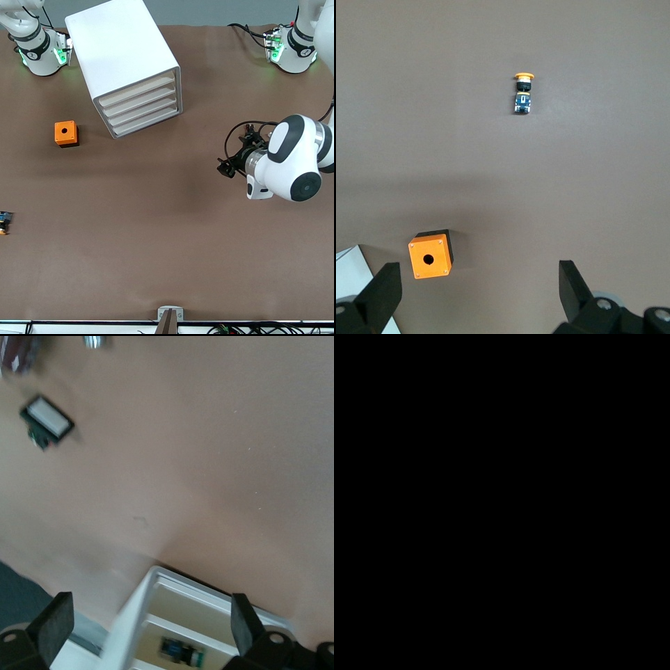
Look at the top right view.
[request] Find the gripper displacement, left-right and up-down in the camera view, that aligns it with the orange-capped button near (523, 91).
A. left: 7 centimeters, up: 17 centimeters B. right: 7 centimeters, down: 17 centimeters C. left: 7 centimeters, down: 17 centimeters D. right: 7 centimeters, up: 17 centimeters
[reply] D.
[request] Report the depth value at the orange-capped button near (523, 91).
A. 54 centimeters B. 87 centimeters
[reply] A.
